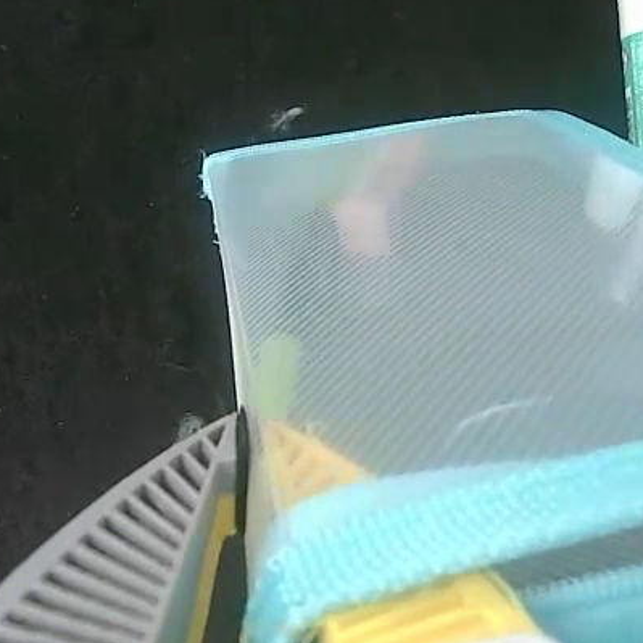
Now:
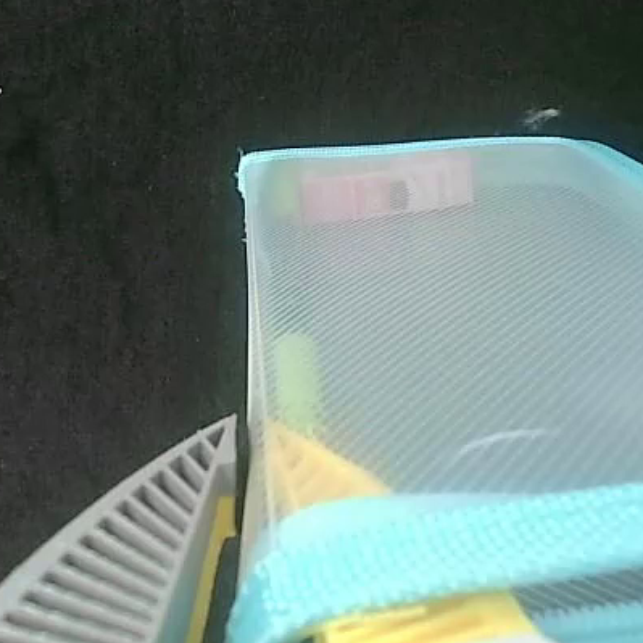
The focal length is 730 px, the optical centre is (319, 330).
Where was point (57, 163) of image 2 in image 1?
out of view
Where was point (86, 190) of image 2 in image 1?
out of view
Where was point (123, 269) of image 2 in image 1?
out of view
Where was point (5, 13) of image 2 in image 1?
out of view
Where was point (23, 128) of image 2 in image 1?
out of view
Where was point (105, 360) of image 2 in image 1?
out of view
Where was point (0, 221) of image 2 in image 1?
out of view
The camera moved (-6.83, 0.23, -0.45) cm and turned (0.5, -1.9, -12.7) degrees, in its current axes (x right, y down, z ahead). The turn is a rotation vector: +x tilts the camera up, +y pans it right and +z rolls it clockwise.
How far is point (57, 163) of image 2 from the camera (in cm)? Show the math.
Match in image 1: out of view, so can't triangulate
Estimated depth ≈ 27.9 cm
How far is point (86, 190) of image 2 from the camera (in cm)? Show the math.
Match in image 1: out of view, so can't triangulate
Estimated depth ≈ 28.0 cm
